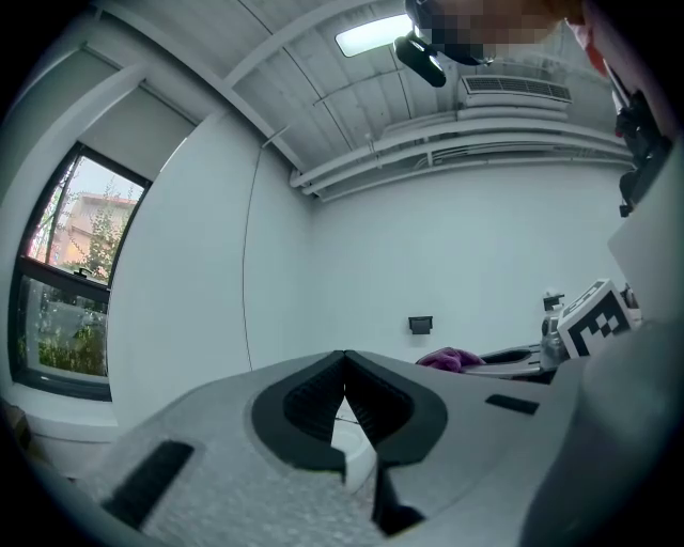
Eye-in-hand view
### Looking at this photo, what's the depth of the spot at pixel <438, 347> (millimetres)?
1049 mm

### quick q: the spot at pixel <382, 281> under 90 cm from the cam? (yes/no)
no

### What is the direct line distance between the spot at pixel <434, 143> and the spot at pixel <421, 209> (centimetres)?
65.3 cm

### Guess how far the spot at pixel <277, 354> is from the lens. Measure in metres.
1.214 m

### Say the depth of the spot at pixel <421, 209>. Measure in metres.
1.385 m

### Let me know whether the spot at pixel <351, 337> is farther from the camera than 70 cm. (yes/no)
yes

